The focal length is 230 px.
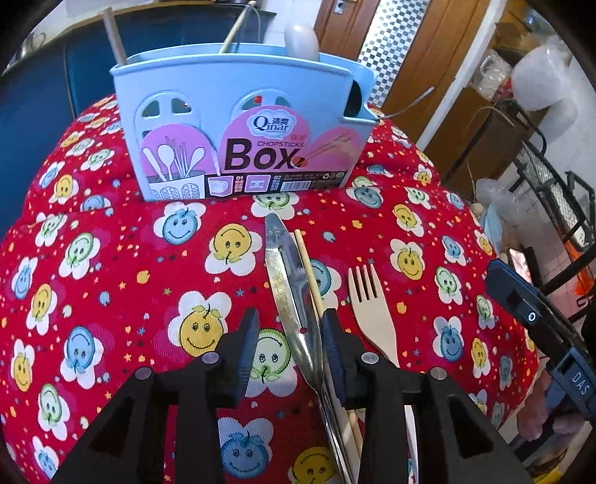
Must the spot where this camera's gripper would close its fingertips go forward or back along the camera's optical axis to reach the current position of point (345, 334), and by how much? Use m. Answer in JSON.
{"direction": "back", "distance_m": 0.037}

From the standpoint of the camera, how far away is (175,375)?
0.222ft

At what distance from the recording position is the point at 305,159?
6.38 inches

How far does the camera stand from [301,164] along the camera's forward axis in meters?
0.165

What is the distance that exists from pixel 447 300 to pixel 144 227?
0.241 meters

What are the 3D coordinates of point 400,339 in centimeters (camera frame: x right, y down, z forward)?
(7.2, 5.6, 13.4)

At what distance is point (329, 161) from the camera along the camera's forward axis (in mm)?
172

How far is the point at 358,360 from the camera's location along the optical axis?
76 millimetres

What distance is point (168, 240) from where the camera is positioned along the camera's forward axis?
0.138m

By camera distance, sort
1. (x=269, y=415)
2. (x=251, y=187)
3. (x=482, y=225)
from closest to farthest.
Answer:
(x=269, y=415), (x=251, y=187), (x=482, y=225)

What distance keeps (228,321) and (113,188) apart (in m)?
0.177

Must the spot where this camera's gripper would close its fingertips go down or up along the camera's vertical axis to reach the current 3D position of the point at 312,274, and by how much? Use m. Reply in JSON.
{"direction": "up", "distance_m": 0.023}

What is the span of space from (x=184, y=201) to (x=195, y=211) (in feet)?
0.051

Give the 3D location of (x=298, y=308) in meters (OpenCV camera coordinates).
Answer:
(0.003, 0.031, 0.130)

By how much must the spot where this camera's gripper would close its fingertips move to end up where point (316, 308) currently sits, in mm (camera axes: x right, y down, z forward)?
(14, -3, 1)

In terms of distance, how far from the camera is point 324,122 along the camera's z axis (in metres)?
0.136

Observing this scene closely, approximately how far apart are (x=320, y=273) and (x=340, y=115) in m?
0.108

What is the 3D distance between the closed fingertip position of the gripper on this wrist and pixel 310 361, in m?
0.029

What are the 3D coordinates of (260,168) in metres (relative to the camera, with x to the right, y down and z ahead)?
(-0.023, -0.062, 0.156)

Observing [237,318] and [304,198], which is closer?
[237,318]

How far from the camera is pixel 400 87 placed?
3.280ft

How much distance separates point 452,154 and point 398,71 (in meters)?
0.605

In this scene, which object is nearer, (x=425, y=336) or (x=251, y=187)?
(x=425, y=336)

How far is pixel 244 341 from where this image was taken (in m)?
0.092

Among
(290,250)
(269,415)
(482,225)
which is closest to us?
(269,415)

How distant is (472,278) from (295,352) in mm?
191
